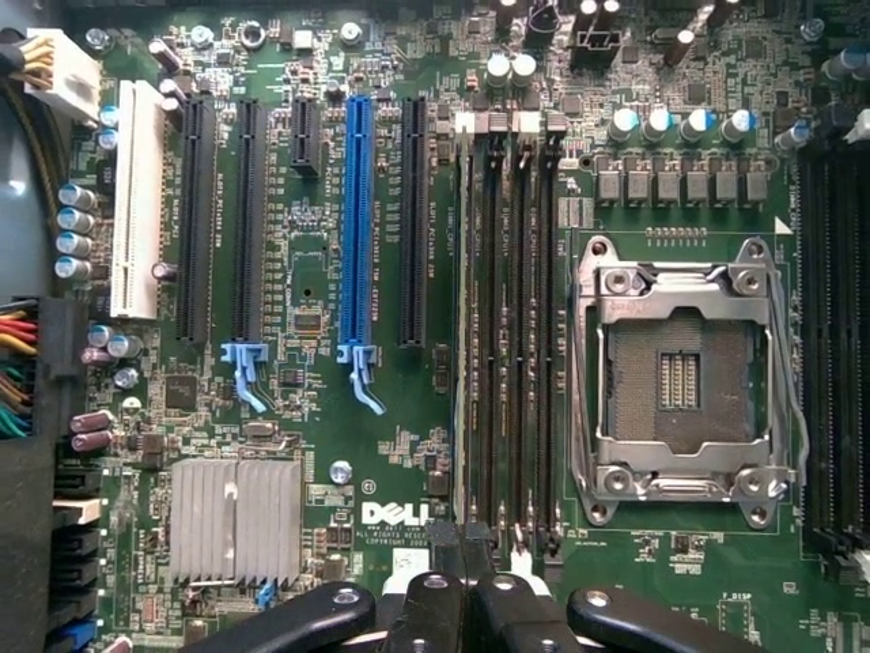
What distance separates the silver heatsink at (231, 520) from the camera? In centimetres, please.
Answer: 19.1
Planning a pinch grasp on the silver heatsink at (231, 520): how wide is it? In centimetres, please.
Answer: 4.5
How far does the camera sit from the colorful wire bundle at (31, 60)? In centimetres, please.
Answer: 17.8
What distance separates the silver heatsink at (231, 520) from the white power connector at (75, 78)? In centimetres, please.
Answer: 17.1
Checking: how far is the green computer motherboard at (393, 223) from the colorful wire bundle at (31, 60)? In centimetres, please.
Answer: 13.2
